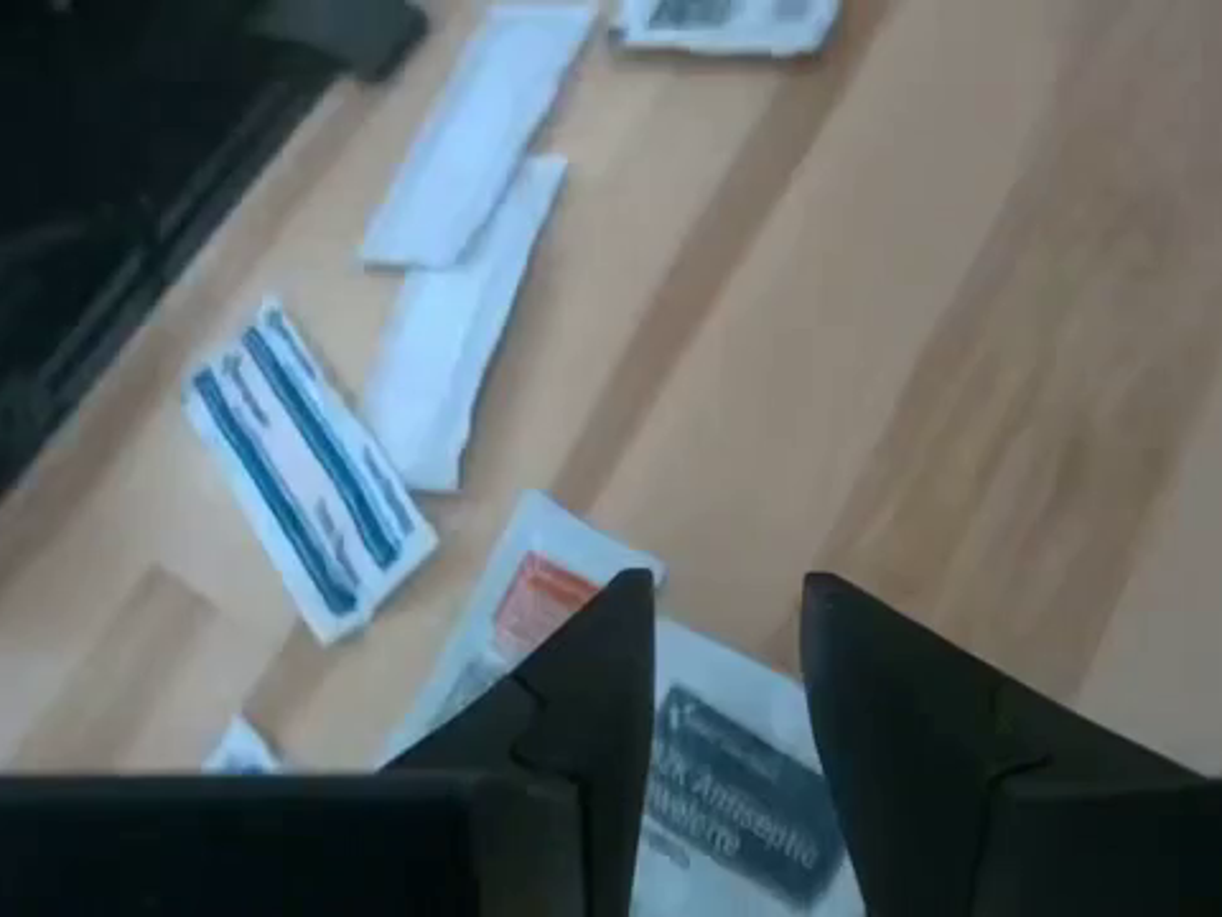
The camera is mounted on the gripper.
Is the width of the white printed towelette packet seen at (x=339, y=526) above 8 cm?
No.
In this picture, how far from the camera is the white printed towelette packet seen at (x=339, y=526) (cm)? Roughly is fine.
Around 18 cm.
